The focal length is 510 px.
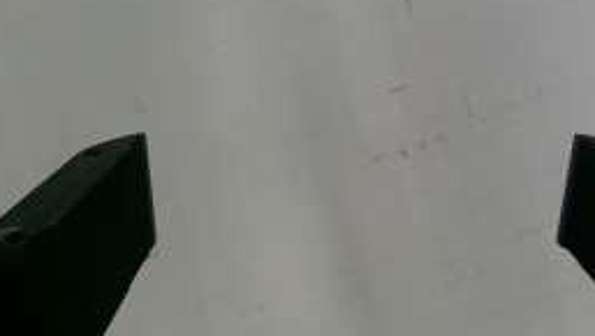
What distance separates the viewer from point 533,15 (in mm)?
212

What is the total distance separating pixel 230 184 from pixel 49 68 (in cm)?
9.2

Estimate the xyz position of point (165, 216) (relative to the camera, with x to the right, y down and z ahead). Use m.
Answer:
(-0.057, 0.021, 0.223)

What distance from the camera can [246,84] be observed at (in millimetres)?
216

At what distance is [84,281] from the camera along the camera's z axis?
0.077 meters

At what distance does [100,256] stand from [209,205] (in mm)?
140

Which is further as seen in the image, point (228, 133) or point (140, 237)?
point (228, 133)

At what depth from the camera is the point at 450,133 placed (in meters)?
0.218

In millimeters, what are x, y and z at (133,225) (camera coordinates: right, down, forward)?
(-30, 11, 94)

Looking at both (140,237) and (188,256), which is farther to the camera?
(188,256)

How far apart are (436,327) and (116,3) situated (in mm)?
199

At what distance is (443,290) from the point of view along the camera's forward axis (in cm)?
22.4

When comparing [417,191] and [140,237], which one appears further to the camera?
[417,191]

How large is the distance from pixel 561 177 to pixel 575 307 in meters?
0.058

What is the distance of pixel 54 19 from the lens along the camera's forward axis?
0.702 ft

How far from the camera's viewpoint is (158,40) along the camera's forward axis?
0.215m

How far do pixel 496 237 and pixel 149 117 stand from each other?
0.161 m

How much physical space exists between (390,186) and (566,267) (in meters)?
0.086

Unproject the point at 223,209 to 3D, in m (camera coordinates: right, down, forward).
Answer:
(-0.032, 0.018, 0.222)

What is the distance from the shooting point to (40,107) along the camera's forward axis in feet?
0.715

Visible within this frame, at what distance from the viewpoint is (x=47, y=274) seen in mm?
69
